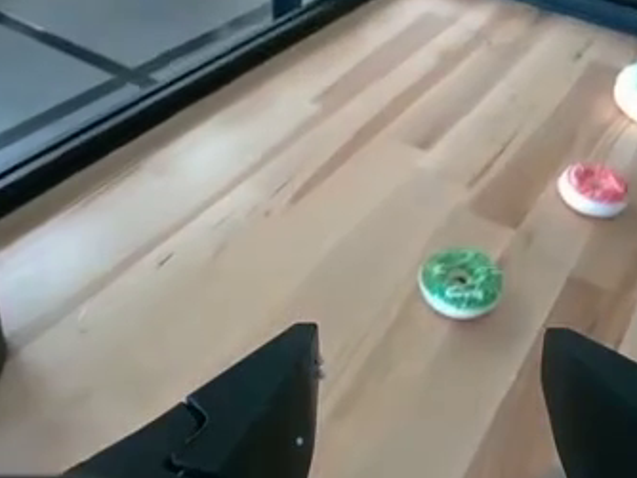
Q1. My fingers vs the mini green donut: how far apart, left to right?
A1. The TCP must translate sideways to align with the mini green donut, by 3.2 cm right.

Q2. What advance is still needed to bring the fingertips level with the mini green donut?
A2. The forward offset of the mini green donut from the gripper's fingertips along the gripper's pointing direction is 23.7 cm.

